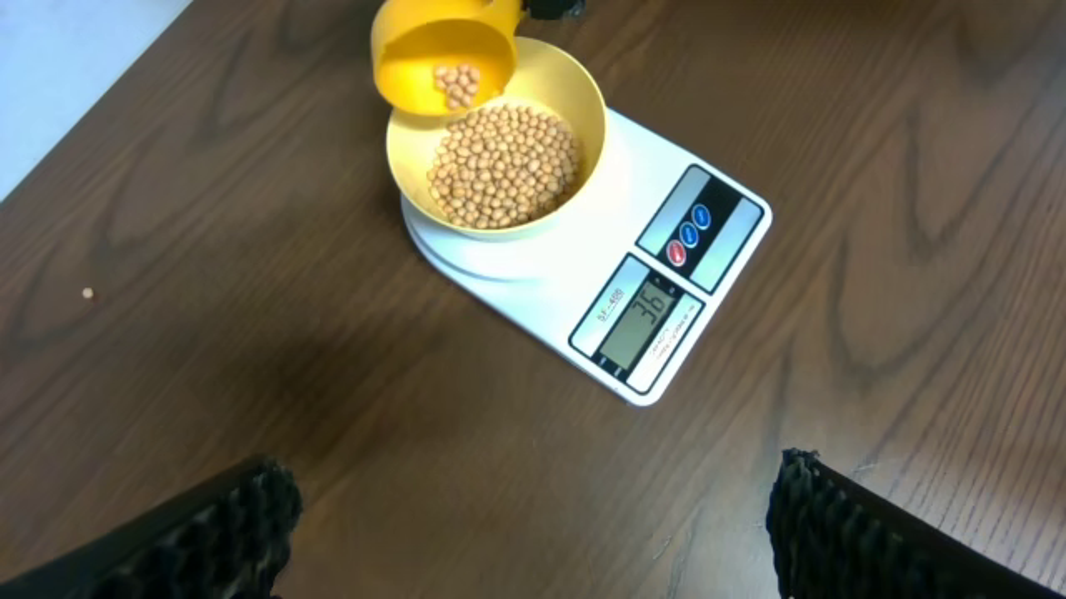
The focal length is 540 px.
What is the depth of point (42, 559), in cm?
32.1
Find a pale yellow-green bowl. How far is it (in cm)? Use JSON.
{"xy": [553, 85], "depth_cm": 31.6}
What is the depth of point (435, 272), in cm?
35.5
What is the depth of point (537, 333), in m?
0.315
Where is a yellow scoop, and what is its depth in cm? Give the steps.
Pixel: (430, 34)
Edge pixels: (372, 58), (515, 58)
Size in the image = 515 - 372 = 143 px
Real size ≈ 6.5 cm
Distance = focal length * real size / size in the image = 540 * 6.5 / 143 = 24.5 cm
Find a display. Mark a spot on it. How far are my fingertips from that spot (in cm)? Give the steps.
Where the fingertips would meet: at (531, 491), depth ≈ 9.5 cm
Display: at (653, 301), depth ≈ 32.0 cm
Forward = object depth - fingertip depth = 32.0 - 9.5 = 22.5 cm
Right of the fingertips ≈ 7.0 cm
Down from the fingertips ≈ -3.3 cm
Total distance = sqrt(forward^2 + right^2 + down^2) = sqrt(22.5^2 + 7.0^2 + (-3.3)^2) = 23.8 cm
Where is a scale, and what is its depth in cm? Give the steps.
Pixel: (612, 285)
Edge pixels: (515, 322), (645, 128)
Size in the image = sqrt((645 - 515)^2 + (322 - 128)^2) = 234 px
Real size ≈ 15.1 cm
Distance = focal length * real size / size in the image = 540 * 15.1 / 234 = 34.8 cm
